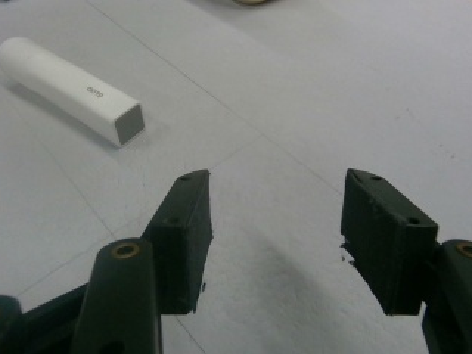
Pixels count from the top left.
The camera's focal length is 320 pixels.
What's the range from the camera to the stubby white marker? It's roughly 15.4 cm from the lens.
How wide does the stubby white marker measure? I'd estimate 2.3 cm.
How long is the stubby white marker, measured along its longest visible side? About 8.9 cm, I think.
